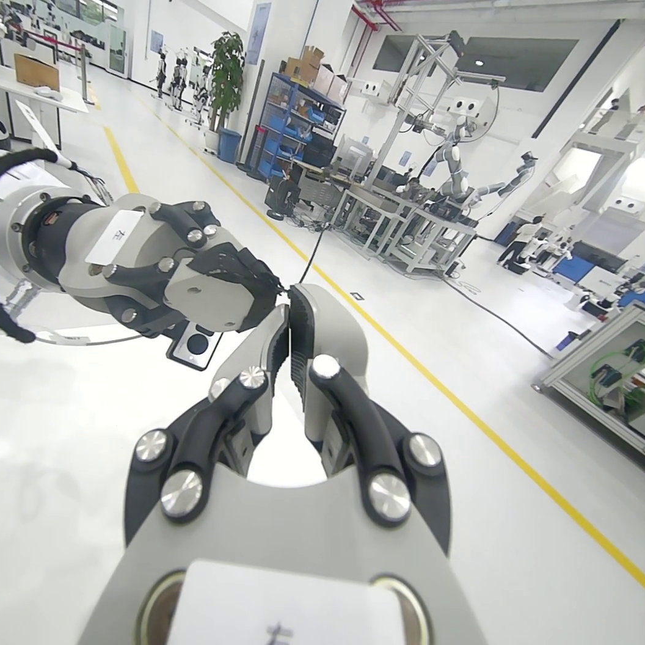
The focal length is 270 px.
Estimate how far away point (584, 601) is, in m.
1.077
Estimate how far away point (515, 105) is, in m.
4.822
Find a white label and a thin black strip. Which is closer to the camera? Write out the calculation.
White label: pixel (228, 603), depth ≈ 4.4 cm
Thin black strip: pixel (556, 104), depth ≈ 449.0 cm
Depths: 4.4 < 449.0
Closer to the camera: white label
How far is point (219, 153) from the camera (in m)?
5.109
